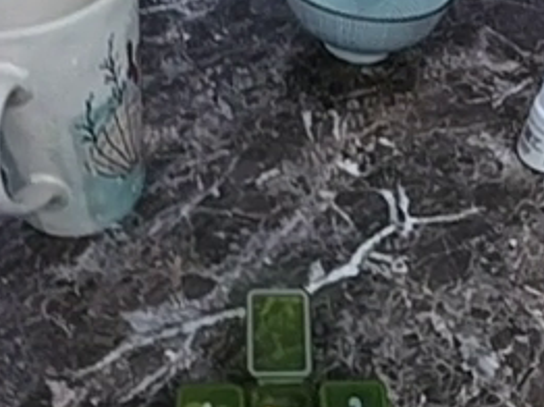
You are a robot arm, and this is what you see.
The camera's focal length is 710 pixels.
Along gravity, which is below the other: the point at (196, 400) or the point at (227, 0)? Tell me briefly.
The one that's lower is the point at (227, 0).
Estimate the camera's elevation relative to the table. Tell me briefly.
The lens's height over the table is 292 mm.
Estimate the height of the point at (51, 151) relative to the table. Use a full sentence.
Measured up from the table, the point at (51, 151) is at 69 mm.
